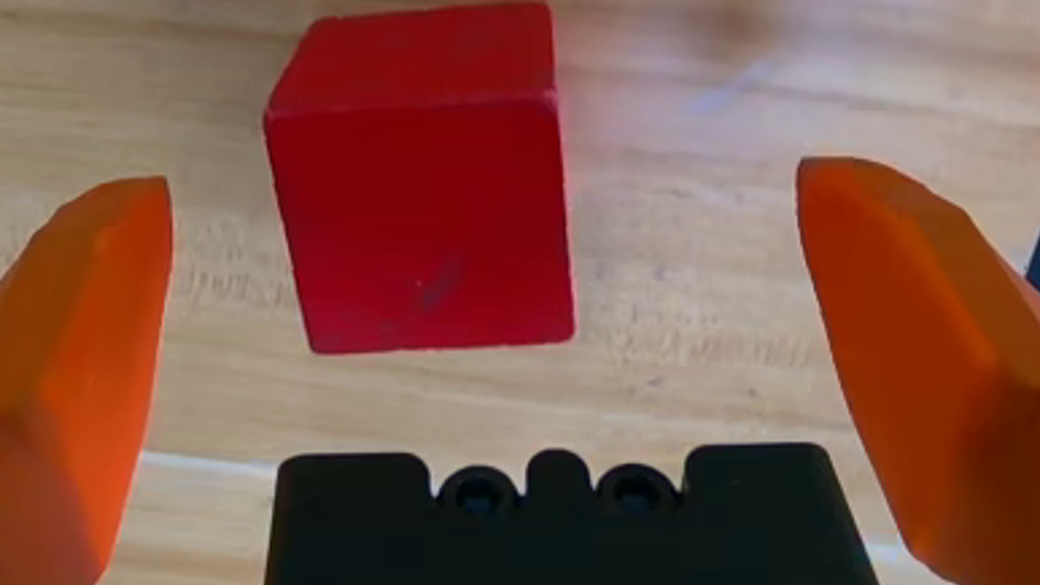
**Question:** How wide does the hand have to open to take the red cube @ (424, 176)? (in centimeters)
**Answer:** 4.0 cm

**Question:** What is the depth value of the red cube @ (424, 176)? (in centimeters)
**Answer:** 14.4 cm

